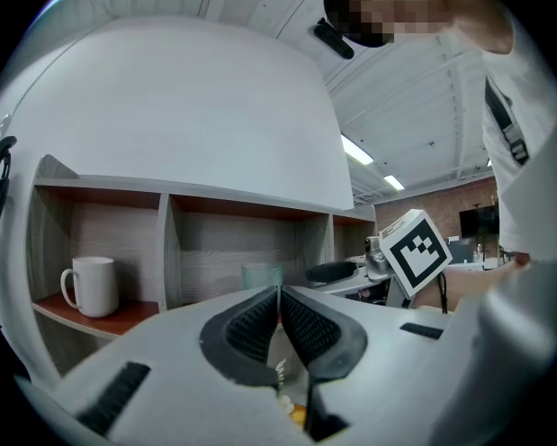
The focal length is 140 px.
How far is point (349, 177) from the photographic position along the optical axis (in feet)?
1.968

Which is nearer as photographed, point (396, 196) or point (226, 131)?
point (226, 131)

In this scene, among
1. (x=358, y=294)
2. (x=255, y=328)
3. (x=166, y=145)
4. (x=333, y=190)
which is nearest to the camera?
(x=255, y=328)

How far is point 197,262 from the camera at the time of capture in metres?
0.266

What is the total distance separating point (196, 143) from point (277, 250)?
1.169 feet

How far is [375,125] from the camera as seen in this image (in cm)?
157.2

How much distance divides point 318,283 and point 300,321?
17.6 centimetres

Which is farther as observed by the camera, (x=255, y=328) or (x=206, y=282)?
(x=206, y=282)

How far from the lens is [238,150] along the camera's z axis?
1.118ft

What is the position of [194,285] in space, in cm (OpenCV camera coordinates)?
(-18.3, 13.7, 25.7)

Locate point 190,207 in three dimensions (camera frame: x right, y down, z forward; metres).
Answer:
(-0.164, -0.028, 0.225)

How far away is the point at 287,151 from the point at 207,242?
0.370 m

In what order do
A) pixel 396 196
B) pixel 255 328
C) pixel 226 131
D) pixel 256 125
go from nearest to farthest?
1. pixel 255 328
2. pixel 226 131
3. pixel 256 125
4. pixel 396 196

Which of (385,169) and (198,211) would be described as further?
(385,169)

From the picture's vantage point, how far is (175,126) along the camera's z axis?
10.25 inches

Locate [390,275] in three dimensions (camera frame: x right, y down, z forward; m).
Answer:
(0.113, 0.053, 0.109)

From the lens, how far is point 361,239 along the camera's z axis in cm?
45.5

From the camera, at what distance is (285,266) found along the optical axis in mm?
372

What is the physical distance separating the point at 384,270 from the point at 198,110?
1.783ft

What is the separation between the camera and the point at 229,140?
1.086ft

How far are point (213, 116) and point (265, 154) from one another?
197mm

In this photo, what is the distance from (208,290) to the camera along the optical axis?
0.269m

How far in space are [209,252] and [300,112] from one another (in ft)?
2.134
